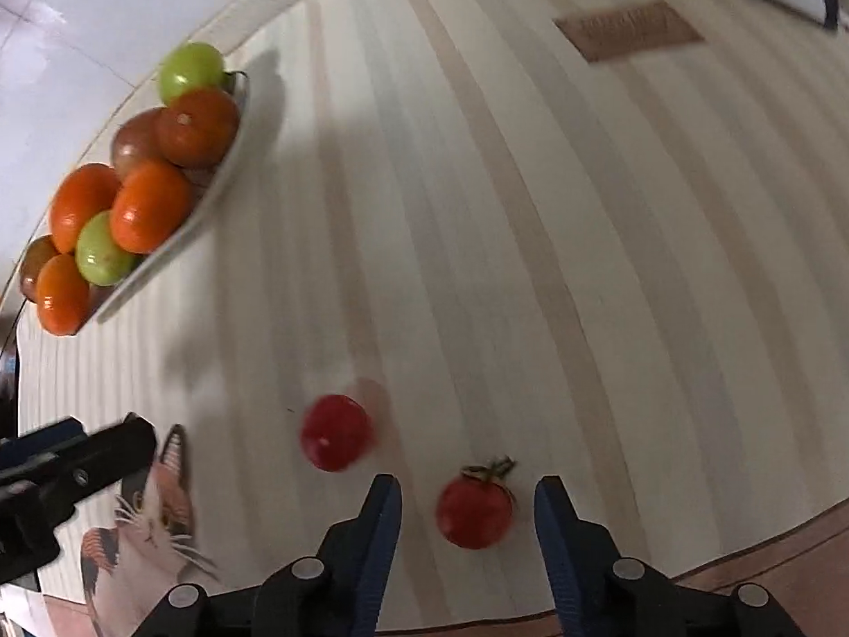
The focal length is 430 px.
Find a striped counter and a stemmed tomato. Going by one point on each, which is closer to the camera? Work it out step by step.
Striped counter: at (538, 219), depth ~ 16.6 cm
Stemmed tomato: at (475, 512), depth ~ 14.3 cm
Depths: 14.3 < 16.6
Closer to the camera: stemmed tomato
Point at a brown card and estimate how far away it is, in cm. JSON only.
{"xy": [628, 28], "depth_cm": 16.4}
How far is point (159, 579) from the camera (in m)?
0.212
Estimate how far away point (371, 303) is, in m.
0.184
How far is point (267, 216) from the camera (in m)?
0.214
